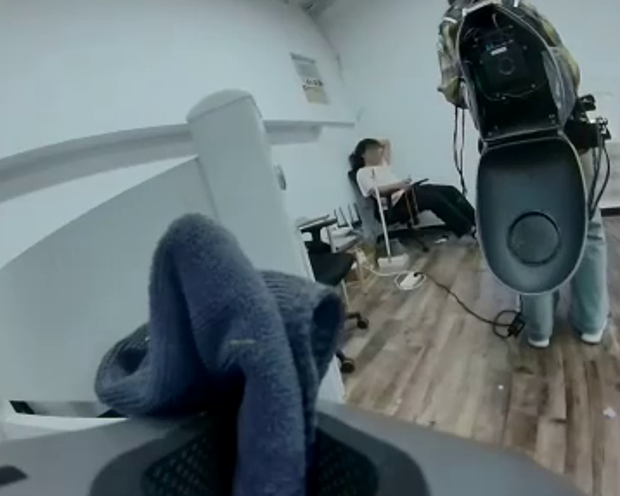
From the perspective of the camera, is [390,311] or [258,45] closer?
[390,311]

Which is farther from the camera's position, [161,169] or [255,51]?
[255,51]

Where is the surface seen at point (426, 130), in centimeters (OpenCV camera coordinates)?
(121.6, -120.7, 255.3)

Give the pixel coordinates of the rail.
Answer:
(21, 174)

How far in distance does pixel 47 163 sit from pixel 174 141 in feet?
2.450

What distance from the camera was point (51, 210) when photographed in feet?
3.007

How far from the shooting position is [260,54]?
76.51 inches

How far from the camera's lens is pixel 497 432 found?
24.22 inches

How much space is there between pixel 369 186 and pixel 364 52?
1580 mm

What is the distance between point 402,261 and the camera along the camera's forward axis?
85.55 inches

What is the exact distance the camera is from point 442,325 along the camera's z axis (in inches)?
48.78

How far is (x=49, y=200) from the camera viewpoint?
91.2 centimetres

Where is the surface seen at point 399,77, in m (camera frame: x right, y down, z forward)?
(0.964, -1.789, 2.508)

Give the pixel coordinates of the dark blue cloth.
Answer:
(232, 332)

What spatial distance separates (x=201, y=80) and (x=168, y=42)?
0.342m

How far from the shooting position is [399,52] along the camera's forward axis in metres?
2.401

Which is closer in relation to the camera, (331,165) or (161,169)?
(161,169)

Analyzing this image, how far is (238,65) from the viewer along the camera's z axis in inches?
68.77

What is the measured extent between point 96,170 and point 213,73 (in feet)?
3.406
